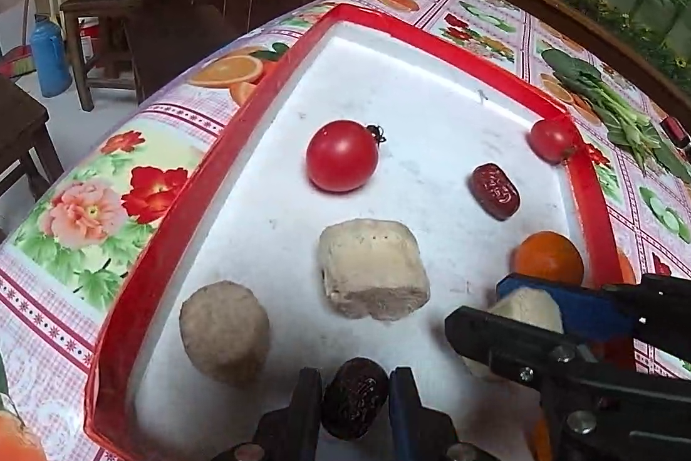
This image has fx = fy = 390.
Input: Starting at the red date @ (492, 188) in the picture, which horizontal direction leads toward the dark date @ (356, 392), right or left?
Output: Left.
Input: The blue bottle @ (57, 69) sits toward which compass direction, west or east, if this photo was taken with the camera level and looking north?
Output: West.
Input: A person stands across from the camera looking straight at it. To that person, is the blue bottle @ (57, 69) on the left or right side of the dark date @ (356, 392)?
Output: Right.
